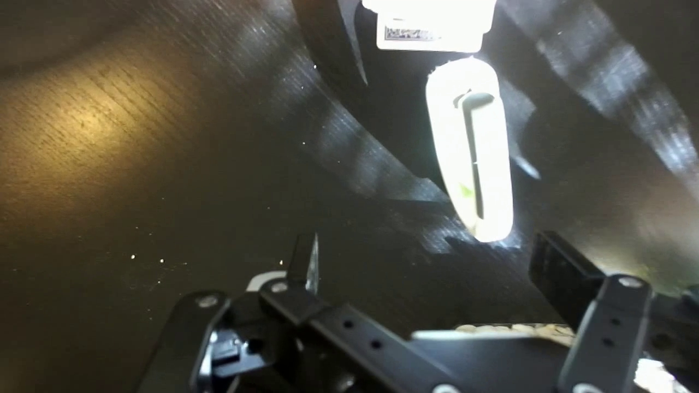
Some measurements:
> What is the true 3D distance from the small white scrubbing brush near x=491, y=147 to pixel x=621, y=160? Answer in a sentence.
The distance from the small white scrubbing brush near x=491, y=147 to pixel x=621, y=160 is 14 cm.
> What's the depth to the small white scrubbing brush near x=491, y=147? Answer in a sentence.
The depth at the small white scrubbing brush near x=491, y=147 is 20 cm.
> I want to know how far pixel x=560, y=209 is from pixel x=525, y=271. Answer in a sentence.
distance from pixel x=560, y=209 to pixel x=525, y=271 is roughly 5 cm
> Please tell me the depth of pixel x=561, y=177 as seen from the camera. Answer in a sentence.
Pixel x=561, y=177 sits 28 cm from the camera.
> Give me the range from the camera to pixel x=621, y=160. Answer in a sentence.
In this image, the depth of pixel x=621, y=160 is roughly 28 cm.
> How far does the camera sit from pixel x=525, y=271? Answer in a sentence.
The depth of pixel x=525, y=271 is 31 cm.
